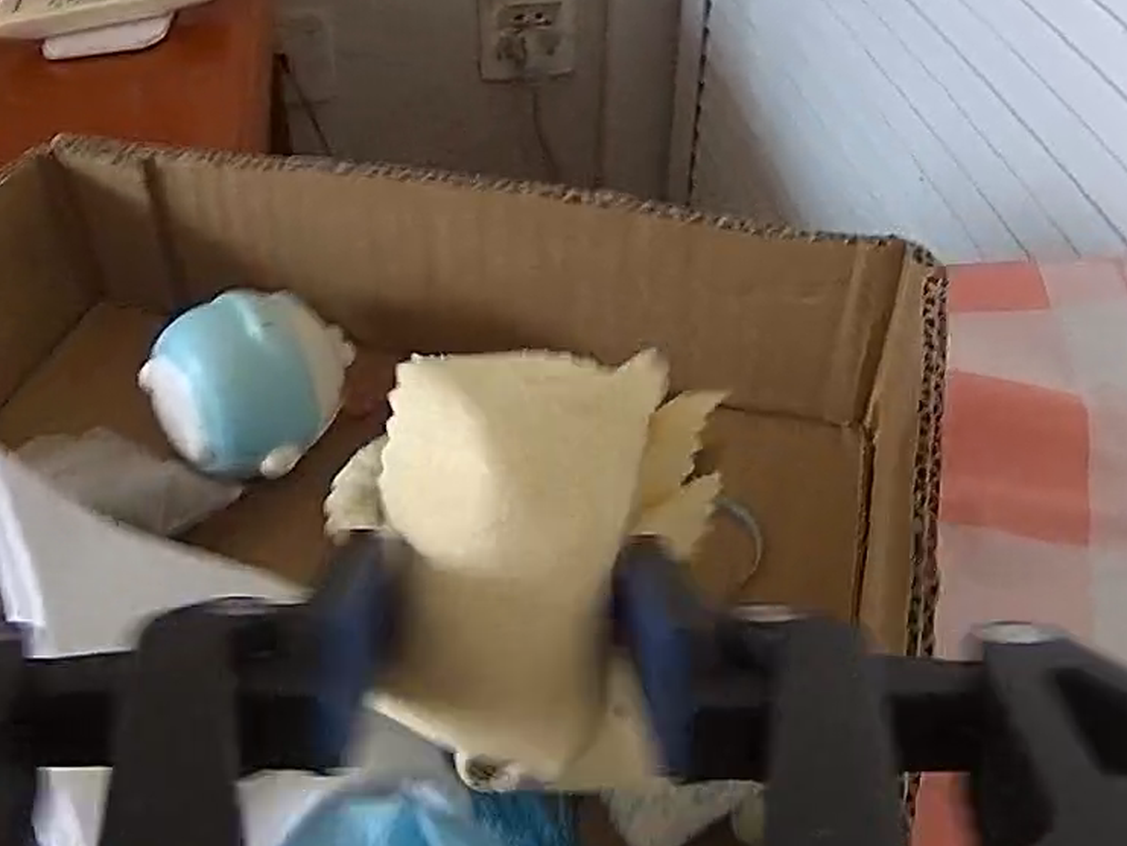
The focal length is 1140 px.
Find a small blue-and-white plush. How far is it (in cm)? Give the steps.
Pixel: (239, 382)
Endpoints: (184, 460), (302, 302)
Apparent size = sqrt((302 - 184)**2 + (460 - 302)**2) = 197 px
Actual size ~ 4.8 cm
Distance from the camera = focal length * actual size / apparent size = 1140 * 4.8 / 197 = 27.8 cm
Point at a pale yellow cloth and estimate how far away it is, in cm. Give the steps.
Pixel: (516, 473)
Endpoints: (505, 785), (533, 351)
Apparent size = sqrt((533 - 505)**2 + (785 - 351)**2) = 435 px
Actual size ~ 5.7 cm
Distance from the camera = focal length * actual size / apparent size = 1140 * 5.7 / 435 = 14.9 cm
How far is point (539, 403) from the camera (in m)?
0.147
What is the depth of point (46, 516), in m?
0.186
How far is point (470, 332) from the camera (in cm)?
30.9
